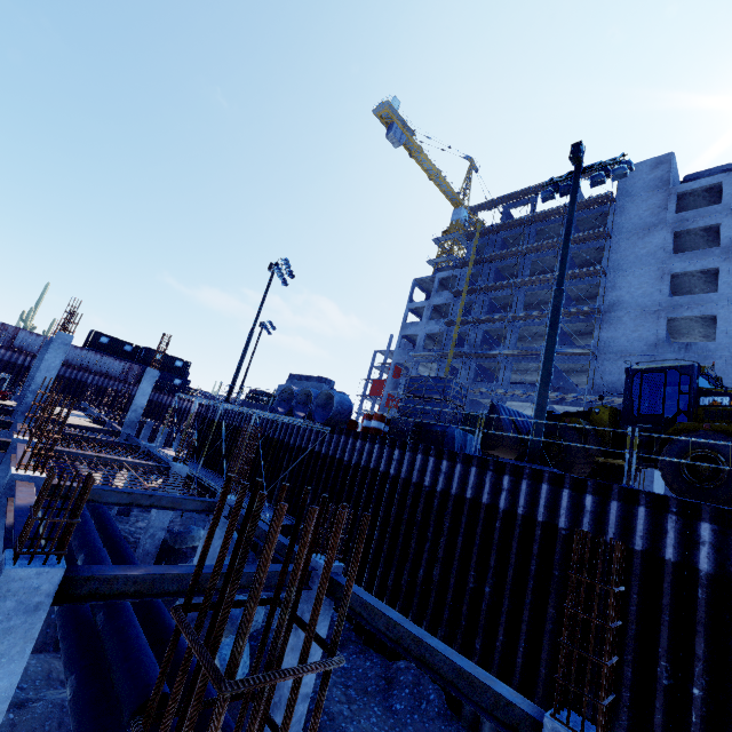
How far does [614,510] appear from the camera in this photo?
8.16 metres

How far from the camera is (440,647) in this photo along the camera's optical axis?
5688mm

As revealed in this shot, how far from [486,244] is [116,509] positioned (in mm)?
44072

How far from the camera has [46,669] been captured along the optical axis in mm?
9391

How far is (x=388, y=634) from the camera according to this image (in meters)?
6.38

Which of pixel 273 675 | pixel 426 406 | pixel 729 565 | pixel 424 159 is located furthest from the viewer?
pixel 424 159

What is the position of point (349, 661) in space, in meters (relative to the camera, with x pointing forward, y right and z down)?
(10.45, -0.47, 8.44)

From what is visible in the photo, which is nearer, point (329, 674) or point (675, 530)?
point (329, 674)

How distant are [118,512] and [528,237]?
43512mm

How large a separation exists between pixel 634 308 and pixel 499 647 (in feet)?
105

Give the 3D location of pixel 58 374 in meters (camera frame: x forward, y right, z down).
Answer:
(39.00, -32.72, 0.91)

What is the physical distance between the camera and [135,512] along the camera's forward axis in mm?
19375

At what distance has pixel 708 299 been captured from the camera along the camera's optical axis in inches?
1097

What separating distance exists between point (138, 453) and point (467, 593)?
1669cm

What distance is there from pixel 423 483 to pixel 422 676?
492 cm

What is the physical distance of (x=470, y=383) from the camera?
3959 centimetres

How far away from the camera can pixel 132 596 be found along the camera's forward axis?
5434mm

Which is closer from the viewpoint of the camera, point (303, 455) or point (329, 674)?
point (329, 674)

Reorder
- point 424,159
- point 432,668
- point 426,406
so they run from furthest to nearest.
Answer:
point 424,159, point 426,406, point 432,668

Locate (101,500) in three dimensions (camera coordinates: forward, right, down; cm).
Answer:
(930, -673, 342)

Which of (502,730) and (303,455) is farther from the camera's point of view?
(303,455)

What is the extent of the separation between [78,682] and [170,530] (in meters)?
11.2

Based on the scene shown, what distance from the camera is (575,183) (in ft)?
41.4
